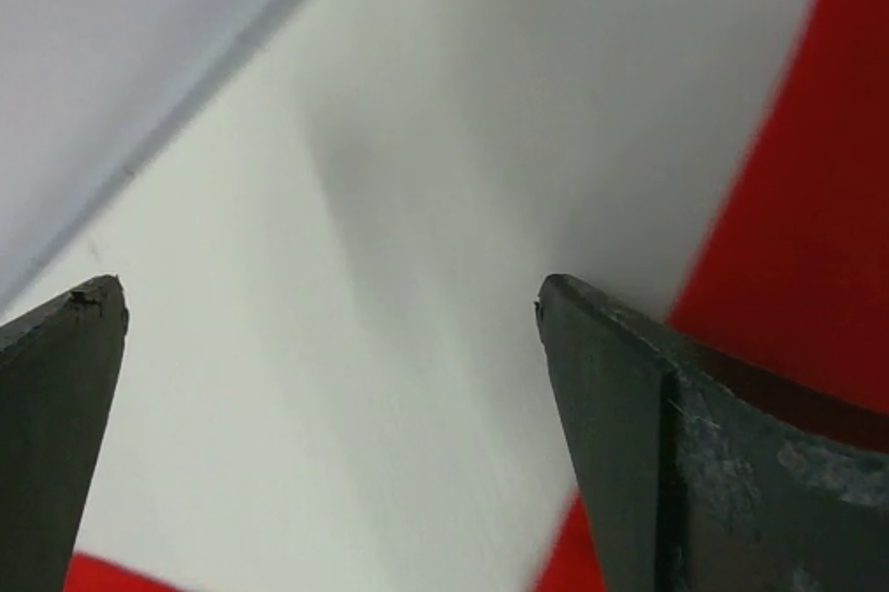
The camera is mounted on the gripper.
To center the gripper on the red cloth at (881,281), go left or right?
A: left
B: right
B
